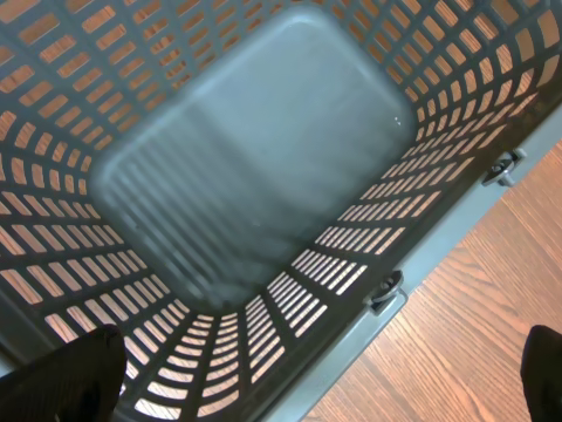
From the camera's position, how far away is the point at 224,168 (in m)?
0.455

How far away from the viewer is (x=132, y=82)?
374 mm

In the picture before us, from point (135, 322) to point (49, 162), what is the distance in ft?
0.538

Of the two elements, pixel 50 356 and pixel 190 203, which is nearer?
pixel 50 356

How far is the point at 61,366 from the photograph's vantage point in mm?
75

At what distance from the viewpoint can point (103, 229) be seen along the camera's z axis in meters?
0.402

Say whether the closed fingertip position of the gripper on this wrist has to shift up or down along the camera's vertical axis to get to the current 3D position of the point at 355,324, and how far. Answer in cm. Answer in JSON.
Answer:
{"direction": "down", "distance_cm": 2.4}

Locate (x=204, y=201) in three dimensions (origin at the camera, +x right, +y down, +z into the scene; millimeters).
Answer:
(-87, -11, 450)

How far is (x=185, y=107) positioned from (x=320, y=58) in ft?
0.582

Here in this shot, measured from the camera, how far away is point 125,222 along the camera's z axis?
1.432ft

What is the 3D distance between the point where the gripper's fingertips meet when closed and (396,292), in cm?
11.7

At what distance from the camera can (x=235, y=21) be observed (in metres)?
0.418

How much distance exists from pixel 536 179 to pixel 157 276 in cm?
52.6

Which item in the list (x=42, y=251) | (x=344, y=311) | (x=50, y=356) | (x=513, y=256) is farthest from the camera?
(x=513, y=256)

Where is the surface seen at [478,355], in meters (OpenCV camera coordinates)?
(0.265, 0.195, 0.485)

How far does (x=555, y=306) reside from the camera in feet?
1.643

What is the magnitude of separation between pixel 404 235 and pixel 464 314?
1.096 ft

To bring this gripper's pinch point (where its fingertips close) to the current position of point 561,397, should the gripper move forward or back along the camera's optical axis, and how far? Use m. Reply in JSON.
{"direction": "back", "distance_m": 0.021}

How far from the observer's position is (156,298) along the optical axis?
38.2 centimetres

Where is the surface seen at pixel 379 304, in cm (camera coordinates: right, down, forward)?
(5.3, 5.0, 19.9)

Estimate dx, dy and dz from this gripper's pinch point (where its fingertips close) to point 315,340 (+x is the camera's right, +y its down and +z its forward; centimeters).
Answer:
(1.1, 3.7, 11.2)

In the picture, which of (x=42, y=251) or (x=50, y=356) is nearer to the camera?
(x=50, y=356)

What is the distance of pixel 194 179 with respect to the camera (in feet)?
1.479

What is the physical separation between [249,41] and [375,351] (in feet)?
1.358

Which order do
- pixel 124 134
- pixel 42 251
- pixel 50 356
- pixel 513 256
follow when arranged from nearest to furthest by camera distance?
pixel 50 356, pixel 42 251, pixel 124 134, pixel 513 256

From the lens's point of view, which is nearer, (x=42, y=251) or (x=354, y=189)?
(x=42, y=251)

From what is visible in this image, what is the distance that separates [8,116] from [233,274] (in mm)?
252
